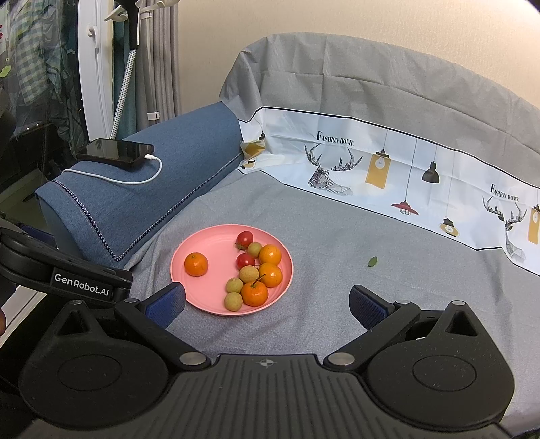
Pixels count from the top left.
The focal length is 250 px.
Prompt: Determine whether the spot at pixel (383, 72) is positioned at a distance of less than 260 mm from the camera. Yes or no?
Response: no

Prompt: does the spot at pixel (414, 274) sit closer to the lens than the spot at pixel (193, 92) does
Yes or no?
Response: yes

Prompt: which is deeper the spot at pixel (391, 190) or the spot at pixel (363, 345)
Response: the spot at pixel (391, 190)

Prompt: Depth order question: does the spot at pixel (212, 84) come after the spot at pixel (155, 159) going away from the camera? Yes or no?
Response: yes

Prompt: Let me check the distance from the spot at pixel (212, 84) to the spot at pixel (391, 190).
Response: 844 mm

Prompt: Report the point-to-point distance between the spot at pixel (414, 274) and the spot at pixel (193, 92).
Response: 1120 mm

